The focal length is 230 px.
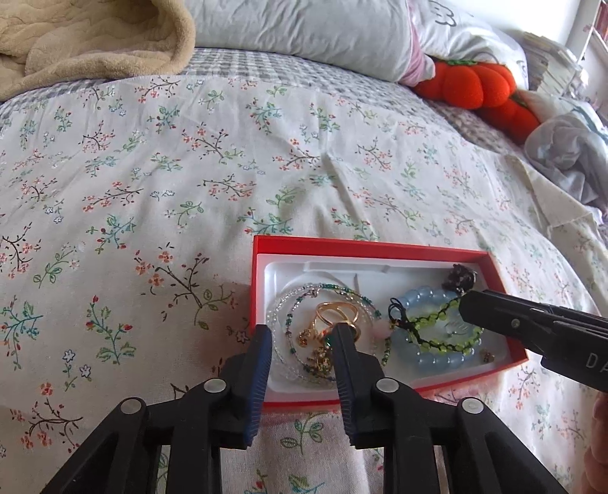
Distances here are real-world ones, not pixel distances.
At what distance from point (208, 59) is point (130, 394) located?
54.1 cm

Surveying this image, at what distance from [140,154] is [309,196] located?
20.9 centimetres

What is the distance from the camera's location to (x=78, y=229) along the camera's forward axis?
0.588ft

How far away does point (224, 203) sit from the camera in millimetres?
244

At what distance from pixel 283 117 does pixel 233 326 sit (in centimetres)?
27.7

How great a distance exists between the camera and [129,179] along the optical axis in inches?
9.27

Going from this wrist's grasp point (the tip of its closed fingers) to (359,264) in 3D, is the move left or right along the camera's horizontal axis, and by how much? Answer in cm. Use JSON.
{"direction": "right", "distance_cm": 3.5}

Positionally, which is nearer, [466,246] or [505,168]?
[466,246]

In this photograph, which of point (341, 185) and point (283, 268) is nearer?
point (283, 268)

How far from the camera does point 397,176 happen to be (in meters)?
0.360

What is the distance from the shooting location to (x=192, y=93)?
1.002ft

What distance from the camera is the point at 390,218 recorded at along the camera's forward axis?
269mm

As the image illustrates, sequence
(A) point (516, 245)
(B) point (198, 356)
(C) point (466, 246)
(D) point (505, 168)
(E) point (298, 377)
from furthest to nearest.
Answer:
(D) point (505, 168), (A) point (516, 245), (C) point (466, 246), (B) point (198, 356), (E) point (298, 377)

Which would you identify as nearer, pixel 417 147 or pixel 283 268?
pixel 283 268

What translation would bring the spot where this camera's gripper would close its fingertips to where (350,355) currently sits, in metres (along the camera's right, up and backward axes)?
(0.016, 0.001, 0.040)

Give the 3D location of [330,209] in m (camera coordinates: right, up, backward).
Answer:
(0.024, 0.044, -0.260)

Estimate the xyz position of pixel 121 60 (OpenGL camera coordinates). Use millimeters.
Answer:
(-272, 289, -269)

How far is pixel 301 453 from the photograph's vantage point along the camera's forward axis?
0.446 feet

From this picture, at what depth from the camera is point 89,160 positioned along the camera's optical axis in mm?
248

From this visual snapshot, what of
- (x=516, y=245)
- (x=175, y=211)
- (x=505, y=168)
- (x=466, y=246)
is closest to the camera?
(x=175, y=211)

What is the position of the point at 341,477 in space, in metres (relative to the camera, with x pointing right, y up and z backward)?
(0.022, -0.134, -0.130)

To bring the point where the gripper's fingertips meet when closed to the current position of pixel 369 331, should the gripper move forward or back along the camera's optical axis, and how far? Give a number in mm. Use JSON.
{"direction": "forward", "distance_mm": 23}

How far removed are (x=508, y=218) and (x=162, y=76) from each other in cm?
57.6

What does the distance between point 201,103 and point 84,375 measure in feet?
1.088

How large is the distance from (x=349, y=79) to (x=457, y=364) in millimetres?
576

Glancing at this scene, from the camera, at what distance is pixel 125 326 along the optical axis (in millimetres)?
152

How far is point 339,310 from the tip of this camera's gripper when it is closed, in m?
0.032
